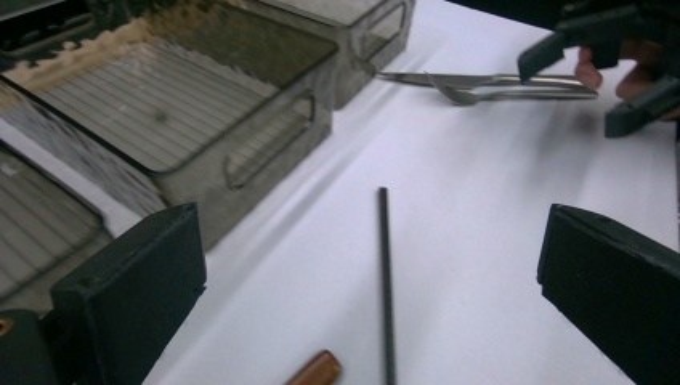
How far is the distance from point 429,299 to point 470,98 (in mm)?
211

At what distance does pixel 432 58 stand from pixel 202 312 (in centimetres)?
33.2

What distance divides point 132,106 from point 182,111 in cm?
4.5

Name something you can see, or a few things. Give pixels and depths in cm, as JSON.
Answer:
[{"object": "brown wooden spoon handle", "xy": [316, 369], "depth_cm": 17.5}, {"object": "fork", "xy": [483, 97], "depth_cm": 33.6}]

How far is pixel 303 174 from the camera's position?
0.267 metres

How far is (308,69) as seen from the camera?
0.720ft

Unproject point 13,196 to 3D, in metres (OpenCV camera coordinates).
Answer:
(-0.221, 0.002, 0.233)

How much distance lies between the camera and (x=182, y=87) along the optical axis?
1.057ft

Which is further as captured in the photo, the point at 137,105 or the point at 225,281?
the point at 137,105

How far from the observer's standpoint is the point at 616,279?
2.63 inches

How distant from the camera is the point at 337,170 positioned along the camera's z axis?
10.69 inches

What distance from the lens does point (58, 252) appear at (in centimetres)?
21.0

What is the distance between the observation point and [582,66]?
0.281 metres

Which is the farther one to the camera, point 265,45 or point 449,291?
point 265,45

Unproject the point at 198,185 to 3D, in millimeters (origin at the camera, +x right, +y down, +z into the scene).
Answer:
(-73, -4, 179)

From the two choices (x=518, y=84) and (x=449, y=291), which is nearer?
(x=449, y=291)

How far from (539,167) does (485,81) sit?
0.372 ft

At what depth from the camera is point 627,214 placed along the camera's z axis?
0.258 metres
